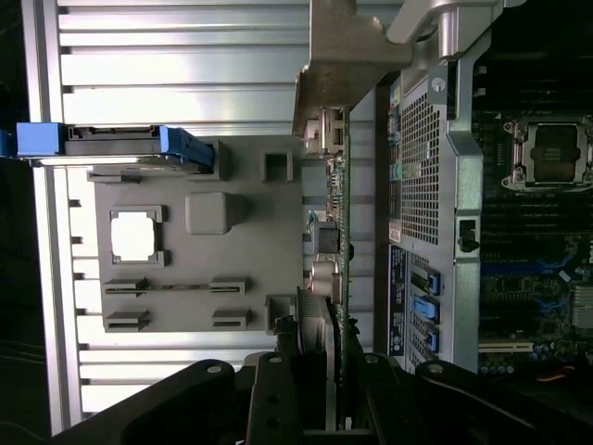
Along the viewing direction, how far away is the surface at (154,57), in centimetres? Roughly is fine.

38 cm

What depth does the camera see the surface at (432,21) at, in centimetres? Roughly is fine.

23 cm

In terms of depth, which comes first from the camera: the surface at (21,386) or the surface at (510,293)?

the surface at (510,293)

